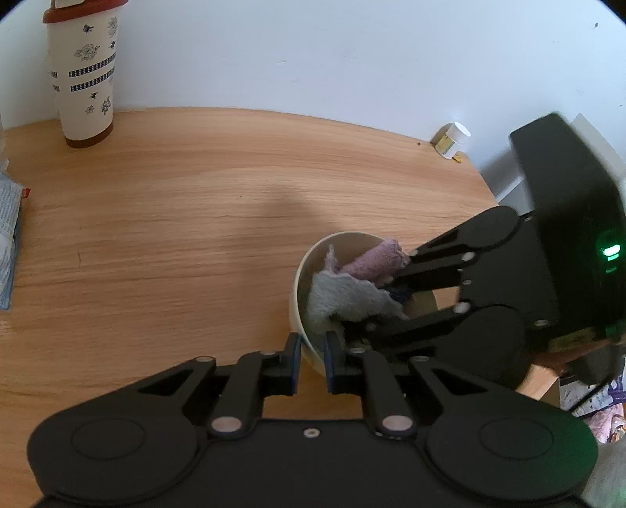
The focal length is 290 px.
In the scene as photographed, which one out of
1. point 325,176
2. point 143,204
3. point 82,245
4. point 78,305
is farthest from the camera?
point 325,176

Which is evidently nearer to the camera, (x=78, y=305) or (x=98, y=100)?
(x=78, y=305)

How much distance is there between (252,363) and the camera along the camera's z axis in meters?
0.094

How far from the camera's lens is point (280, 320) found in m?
0.239

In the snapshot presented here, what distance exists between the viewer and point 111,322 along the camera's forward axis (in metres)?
0.184

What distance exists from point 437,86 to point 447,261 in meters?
0.374

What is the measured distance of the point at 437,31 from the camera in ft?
0.936

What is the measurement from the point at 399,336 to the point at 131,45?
0.386 m

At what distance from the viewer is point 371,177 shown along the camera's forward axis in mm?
378

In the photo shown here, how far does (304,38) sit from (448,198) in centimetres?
31.9

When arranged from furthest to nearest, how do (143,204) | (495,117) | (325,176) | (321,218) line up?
(495,117) > (325,176) > (321,218) > (143,204)

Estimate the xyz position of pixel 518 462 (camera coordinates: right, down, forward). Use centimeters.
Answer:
(4.1, 3.8, 3.7)

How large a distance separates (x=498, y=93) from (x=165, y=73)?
0.550 m

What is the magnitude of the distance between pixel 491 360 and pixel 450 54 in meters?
0.441

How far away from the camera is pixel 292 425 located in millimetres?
60

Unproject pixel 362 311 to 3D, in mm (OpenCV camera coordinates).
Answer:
(32, 28, 185)

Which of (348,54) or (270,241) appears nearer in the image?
(270,241)

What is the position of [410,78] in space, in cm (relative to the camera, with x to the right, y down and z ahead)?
(15.0, -28.4, 36.4)

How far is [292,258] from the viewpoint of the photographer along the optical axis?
0.893 feet

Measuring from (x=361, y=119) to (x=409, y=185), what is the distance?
0.441 ft

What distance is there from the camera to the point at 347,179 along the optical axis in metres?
0.358

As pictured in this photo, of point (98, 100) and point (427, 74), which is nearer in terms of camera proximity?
point (98, 100)

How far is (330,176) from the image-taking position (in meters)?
0.348
